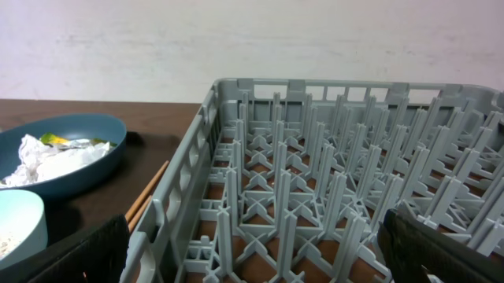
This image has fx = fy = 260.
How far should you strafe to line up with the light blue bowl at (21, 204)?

Relative to the jaws, the side-to-side position of the light blue bowl at (21, 204) is 9.9 in left.

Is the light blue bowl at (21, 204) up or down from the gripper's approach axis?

In the gripper frame, pointing straight at the light blue bowl at (21, 204) requires the gripper to move down.

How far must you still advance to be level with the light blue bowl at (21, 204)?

Counting only the direction the gripper points, the light blue bowl at (21, 204) is ahead of the jaw tips by 5.9 in.

